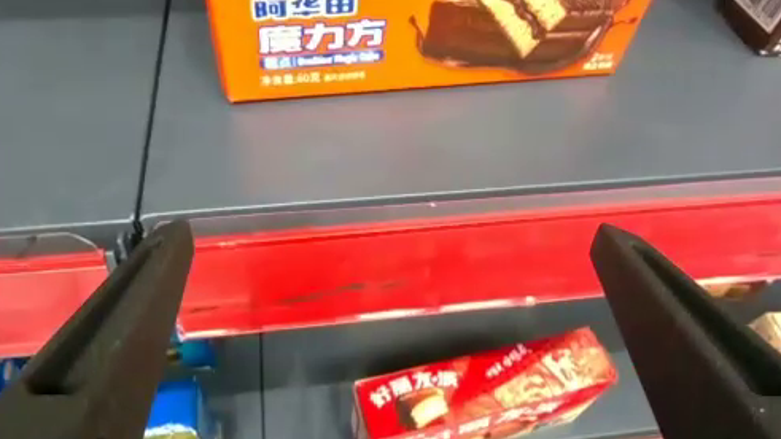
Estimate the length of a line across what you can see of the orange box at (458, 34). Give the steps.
True span ≈ 17.6 cm
Opposite edges: (212, 34), (632, 34)
Apparent span = 632 - 212 = 420 px
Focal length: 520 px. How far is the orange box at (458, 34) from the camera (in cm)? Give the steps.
Depth = focal length × true span / apparent span = 520 × 17.6 / 420 = 21.8 cm
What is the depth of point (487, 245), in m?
0.198
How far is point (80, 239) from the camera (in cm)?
18.3
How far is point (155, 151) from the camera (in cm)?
20.3
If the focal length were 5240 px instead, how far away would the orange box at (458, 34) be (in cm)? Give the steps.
Depth = focal length × true span / apparent span = 5240 × 17.6 / 420 = 219.6 cm
